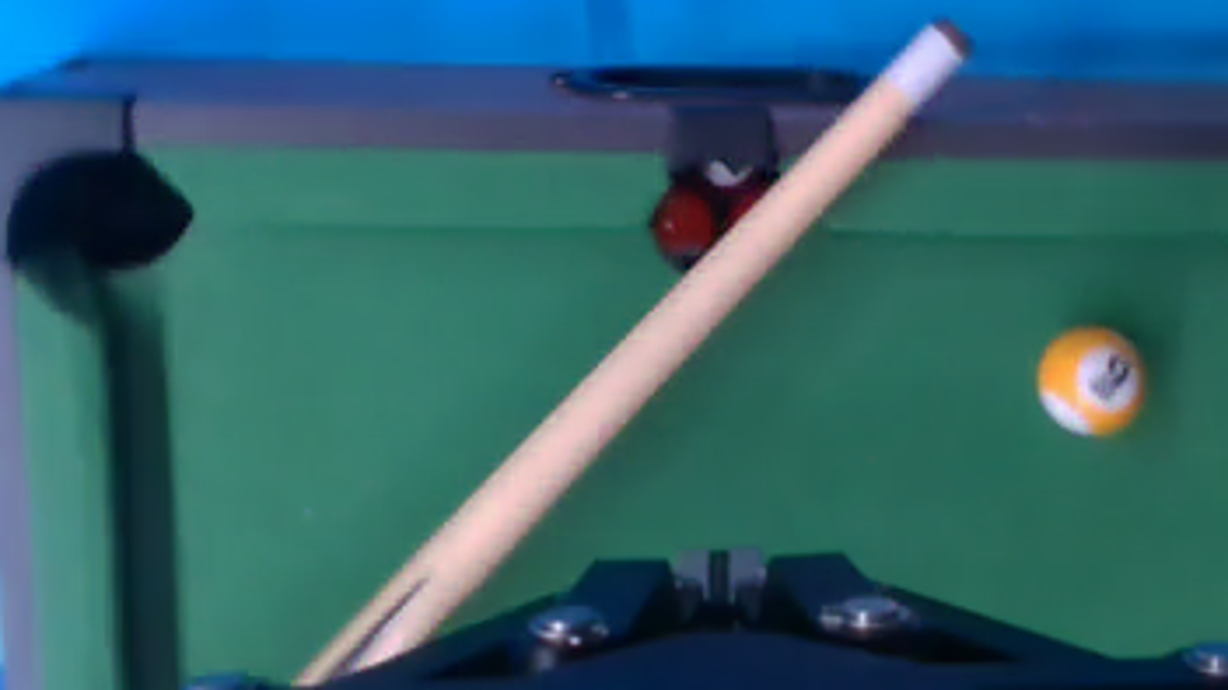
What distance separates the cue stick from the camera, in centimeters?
34.6 cm
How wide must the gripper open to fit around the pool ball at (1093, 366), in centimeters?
2.4 cm
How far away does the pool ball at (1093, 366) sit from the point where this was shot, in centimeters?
37.2 cm
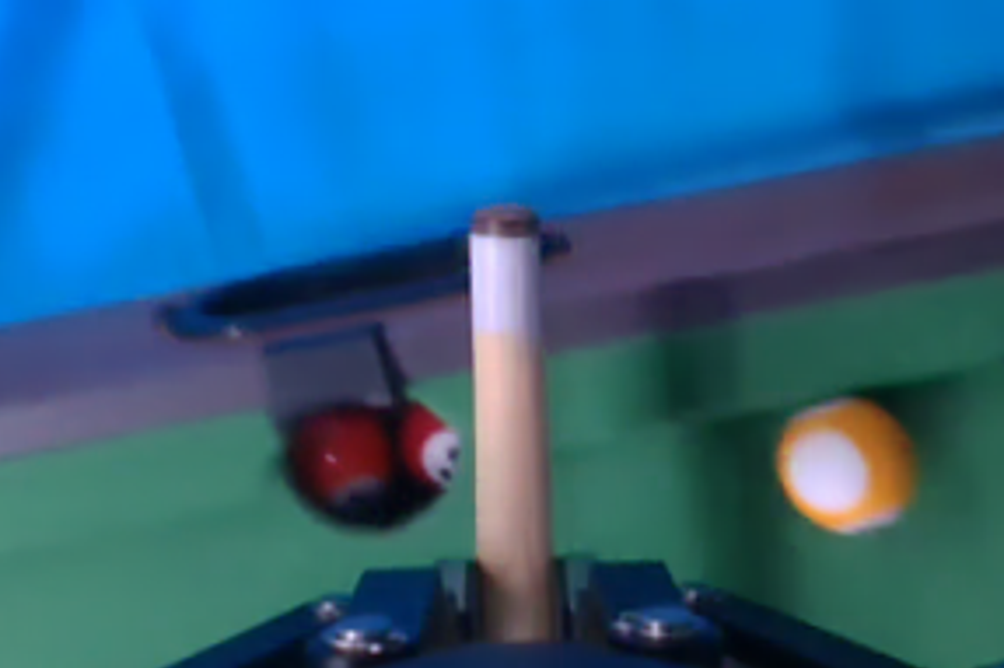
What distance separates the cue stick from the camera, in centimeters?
18.0 cm
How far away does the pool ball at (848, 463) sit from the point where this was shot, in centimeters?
30.1 cm
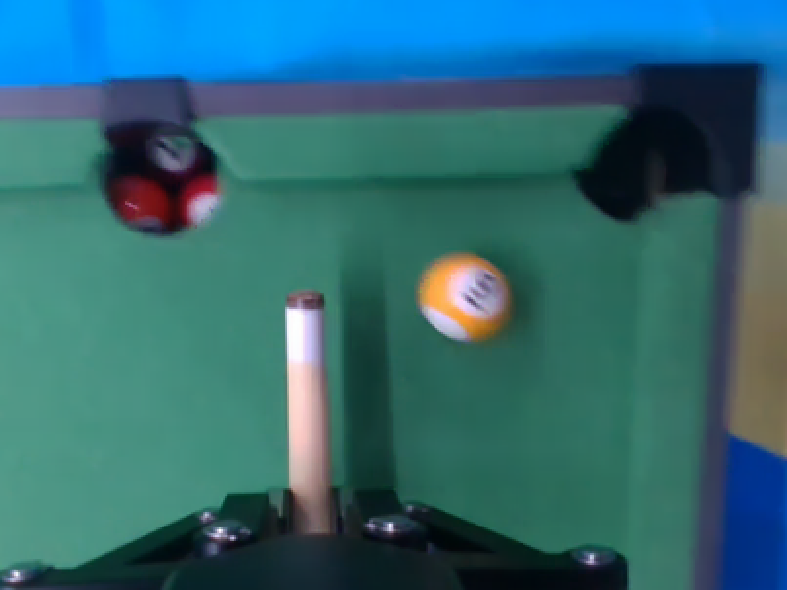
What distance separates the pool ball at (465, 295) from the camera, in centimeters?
25.5 cm
